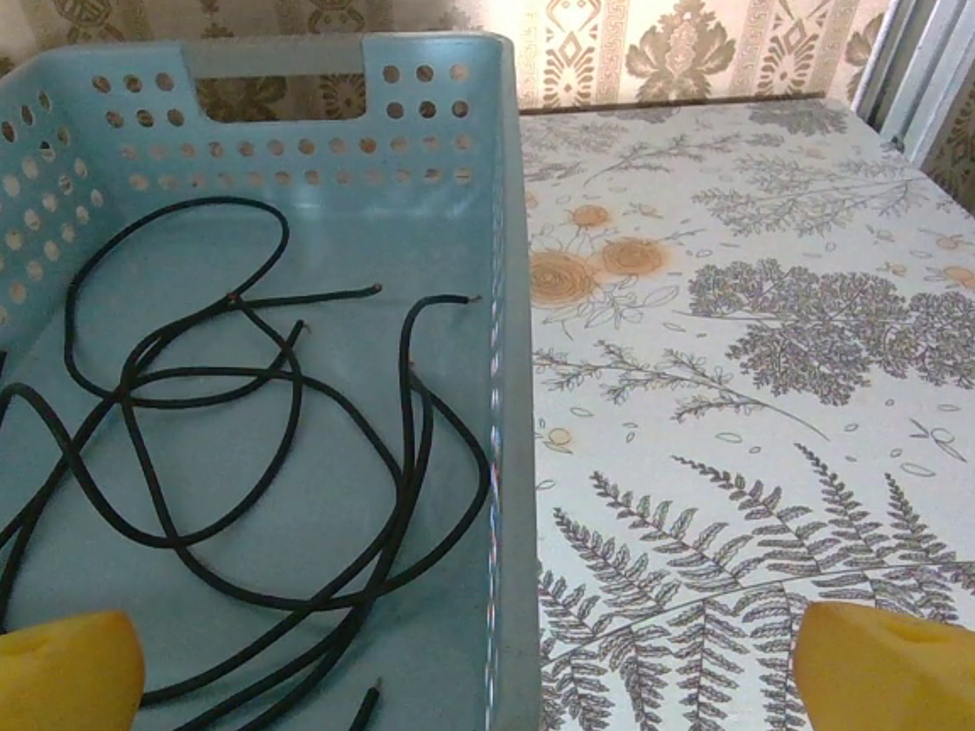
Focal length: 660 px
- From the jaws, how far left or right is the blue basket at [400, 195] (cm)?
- 3 centimeters left
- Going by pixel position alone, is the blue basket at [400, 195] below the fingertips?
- No
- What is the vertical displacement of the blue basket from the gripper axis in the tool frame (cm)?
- 2 centimeters up
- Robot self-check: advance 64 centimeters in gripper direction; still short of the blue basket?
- No
